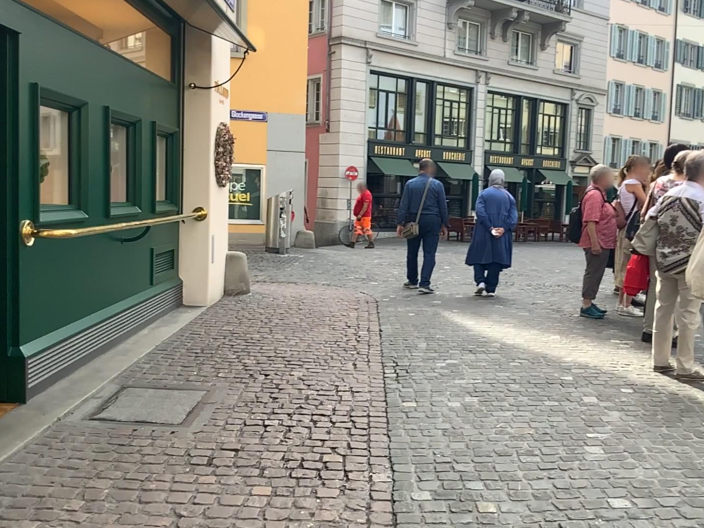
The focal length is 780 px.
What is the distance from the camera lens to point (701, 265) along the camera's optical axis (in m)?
4.78

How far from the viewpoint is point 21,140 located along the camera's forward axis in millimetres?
4323

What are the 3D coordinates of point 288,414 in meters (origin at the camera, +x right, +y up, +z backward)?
(-0.36, -0.86, -4.50)

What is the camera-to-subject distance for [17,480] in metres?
3.39

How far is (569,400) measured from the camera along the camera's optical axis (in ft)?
15.7

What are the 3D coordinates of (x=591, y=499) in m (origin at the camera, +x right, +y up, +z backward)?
(1.02, -0.99, -3.29)

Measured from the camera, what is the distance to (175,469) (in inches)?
142

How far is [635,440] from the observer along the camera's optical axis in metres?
4.03

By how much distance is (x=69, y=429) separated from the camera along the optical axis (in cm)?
409

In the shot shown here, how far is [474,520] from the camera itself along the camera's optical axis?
3.13 metres

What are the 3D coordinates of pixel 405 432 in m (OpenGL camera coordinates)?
(0.29, -0.92, -4.27)

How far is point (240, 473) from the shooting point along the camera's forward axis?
3593mm
